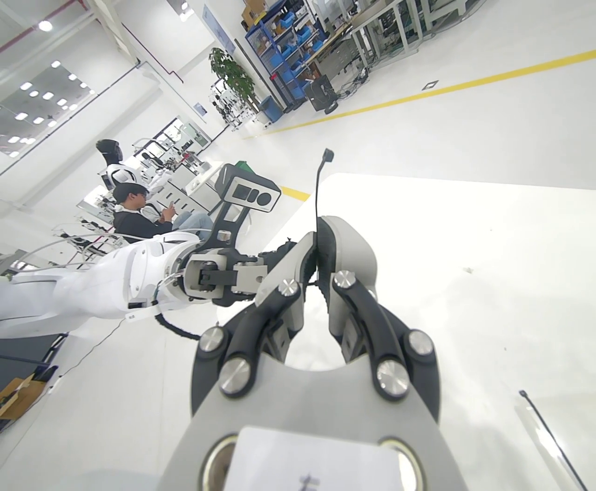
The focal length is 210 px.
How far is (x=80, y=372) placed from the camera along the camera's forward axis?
2.53 metres

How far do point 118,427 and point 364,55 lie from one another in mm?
5183

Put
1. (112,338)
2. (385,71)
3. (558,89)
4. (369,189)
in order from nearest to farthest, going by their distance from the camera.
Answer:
(369,189) < (558,89) < (112,338) < (385,71)

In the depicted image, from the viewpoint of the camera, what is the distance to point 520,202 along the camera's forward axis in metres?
0.33

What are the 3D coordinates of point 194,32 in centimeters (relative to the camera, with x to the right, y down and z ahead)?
(-272.4, -441.0, 464.5)

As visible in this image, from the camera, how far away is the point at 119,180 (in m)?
2.00

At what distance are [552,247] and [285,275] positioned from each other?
0.38m

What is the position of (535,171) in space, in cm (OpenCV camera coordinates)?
(107.1, -28.4, 101.2)

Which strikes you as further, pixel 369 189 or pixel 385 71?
pixel 385 71

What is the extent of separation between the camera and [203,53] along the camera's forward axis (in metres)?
4.83

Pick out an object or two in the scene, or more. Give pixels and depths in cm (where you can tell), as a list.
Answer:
- white table [465, 222]: 36.1 cm
- black zip tie [328, 155]

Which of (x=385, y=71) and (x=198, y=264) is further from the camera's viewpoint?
(x=385, y=71)

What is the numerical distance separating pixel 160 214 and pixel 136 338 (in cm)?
143.7

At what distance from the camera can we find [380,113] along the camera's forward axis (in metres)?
2.34

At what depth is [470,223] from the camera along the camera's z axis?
0.36m

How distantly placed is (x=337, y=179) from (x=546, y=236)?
0.51 m

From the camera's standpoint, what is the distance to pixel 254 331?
7.0 cm

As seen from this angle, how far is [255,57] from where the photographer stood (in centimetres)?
404.2
